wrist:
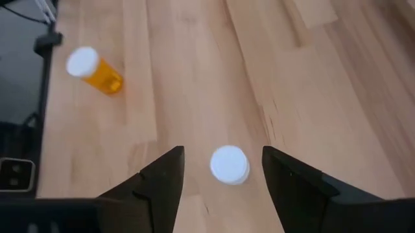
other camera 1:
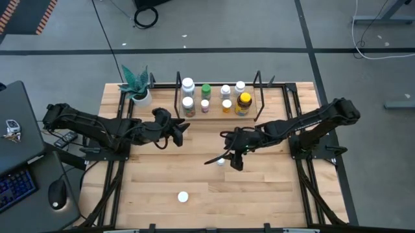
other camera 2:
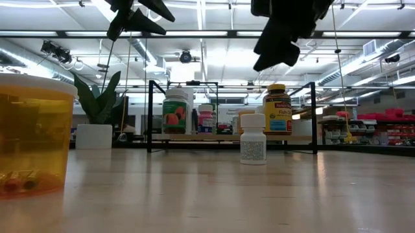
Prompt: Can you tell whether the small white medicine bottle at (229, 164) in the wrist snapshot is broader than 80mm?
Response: No.

